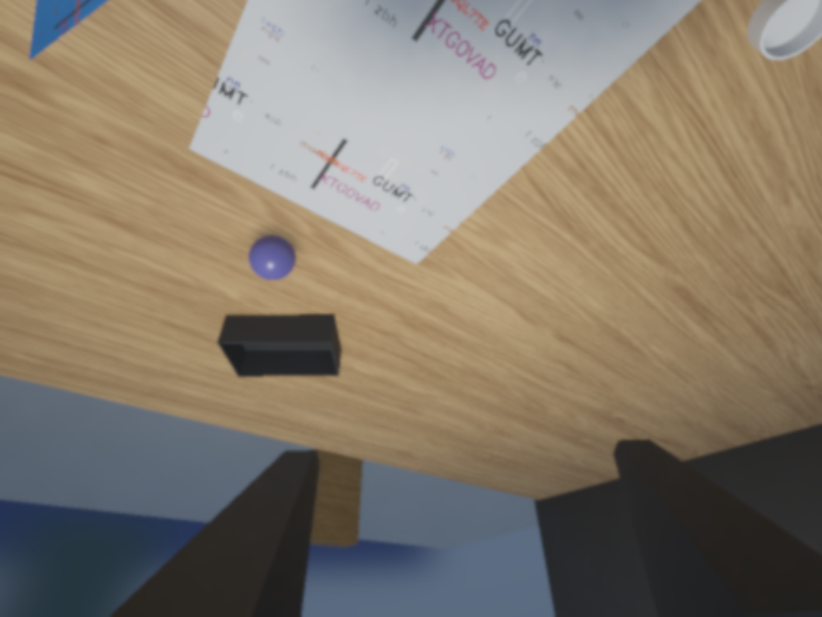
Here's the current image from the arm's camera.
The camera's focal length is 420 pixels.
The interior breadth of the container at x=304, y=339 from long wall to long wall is 71 mm.
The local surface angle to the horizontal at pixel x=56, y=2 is 67 degrees.
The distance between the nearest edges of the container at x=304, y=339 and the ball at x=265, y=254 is 90 mm.
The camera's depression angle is 37 degrees.
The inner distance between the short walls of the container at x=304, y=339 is 115 mm.
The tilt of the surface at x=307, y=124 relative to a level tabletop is 0 degrees.
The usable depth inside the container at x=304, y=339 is 35 mm.
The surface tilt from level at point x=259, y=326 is 90 degrees.
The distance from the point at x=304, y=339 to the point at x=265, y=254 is 127 mm.
